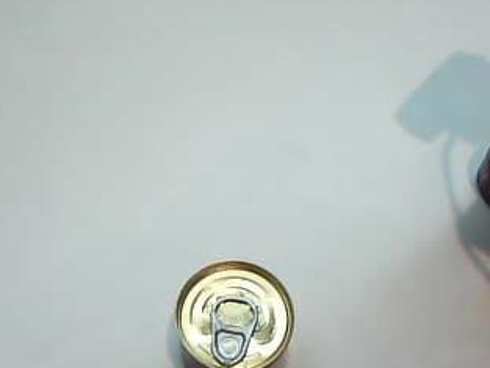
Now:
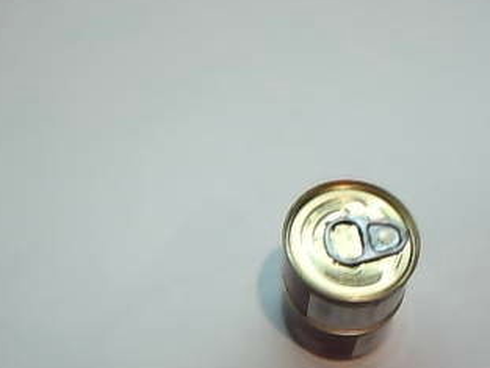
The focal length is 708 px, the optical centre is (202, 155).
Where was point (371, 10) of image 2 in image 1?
[250, 50]
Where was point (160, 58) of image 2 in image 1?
[46, 109]
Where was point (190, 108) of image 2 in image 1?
[78, 158]
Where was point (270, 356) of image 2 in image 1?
out of view
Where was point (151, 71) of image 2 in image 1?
[37, 123]
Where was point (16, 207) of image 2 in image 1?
out of view
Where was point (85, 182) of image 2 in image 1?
out of view
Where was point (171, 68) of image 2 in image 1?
[57, 118]
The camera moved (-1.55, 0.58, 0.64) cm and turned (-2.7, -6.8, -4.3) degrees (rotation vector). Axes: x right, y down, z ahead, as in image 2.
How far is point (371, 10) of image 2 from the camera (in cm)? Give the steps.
In image 1: (250, 50)
Lens distortion: small
Without the rotation = (250, 50) rotated by (2.7, 6.8, 4.3) degrees = (345, 21)
Shift in x = 345 − 371 = -26 px
Pixels from centre = 345 − 202 = 143 px
Depth = (focal length × move right − pixels from centre × move ahead) / shift = (708 × (-1.55) − 143 × 0.64) / (-26) = (-1097.4 − 91.52) / (-26) = -1188.92 / (-26) = 45.7 cm
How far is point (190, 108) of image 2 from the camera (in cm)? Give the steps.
In image 1: (78, 158)
Lens distortion: small
Without the rotation = (78, 158) rotated by (2.7, 6.8, 4.3) degrees = (164, 119)
Shift in x = 164 − 190 = -26 px
Pixels from centre = 164 − 202 = -38 px
Depth = (focal length × move right − pixels from centre × move ahead) / shift = (708 × (-1.55) − (-38) × 0.64) / (-26) = (-1097.4 − (-24.32)) / (-26) = -1073.08 / (-26) = 41.3 cm
